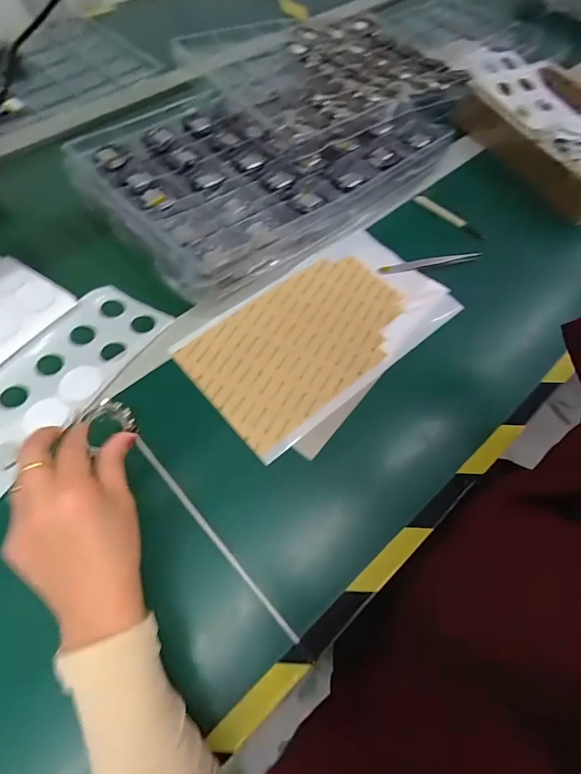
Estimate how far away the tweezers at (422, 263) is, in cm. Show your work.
Opposite edges: (377, 271), (481, 255)
True size across the line of sight ≈ 13.0 cm
Apparent size = √((481 - 377)² + (271 - 255)²) = 105 px
Focal length ≈ 430 px
Depth = focal length · true size / apparent size = 430 · 13.0 / 105 = 53.2 cm
